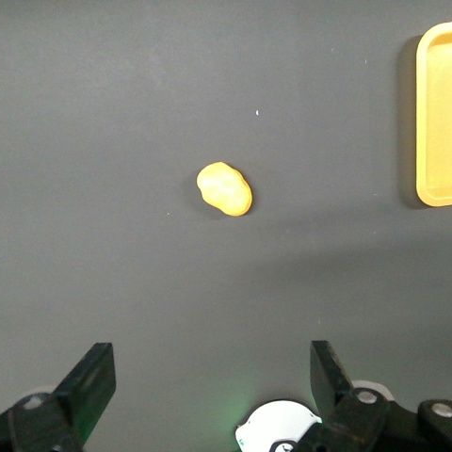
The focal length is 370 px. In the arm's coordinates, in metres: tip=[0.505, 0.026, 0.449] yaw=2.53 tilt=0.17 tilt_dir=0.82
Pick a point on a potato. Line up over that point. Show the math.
Potato: pixel (225, 188)
Going straight down, the gripper lands at: (235, 202)
Gap right in the image ≈ -0.016 m
Gap up in the image ≈ 0.021 m
Image right, in the arm's axes = (cos(yaw), sin(yaw)) = (cos(2.53), sin(2.53)) = (-0.819, 0.574)
Image up, in the arm's axes = (-sin(yaw), cos(yaw)) = (-0.574, -0.819)
Move = gap right * image right + gap up * image up = -0.016 * (-0.819, 0.574) + 0.021 * (-0.574, -0.819) = (0.001, -0.026) m
Target = tip + move = (0.505, 0.026) + (0.001, -0.026) = (0.506, 0.000) m
Distance to move = sqrt(0.001^2 + (-0.026)^2) = 0.026 m
Already lined up (within 0.02 m)? 0.026 >= 0.02, so no
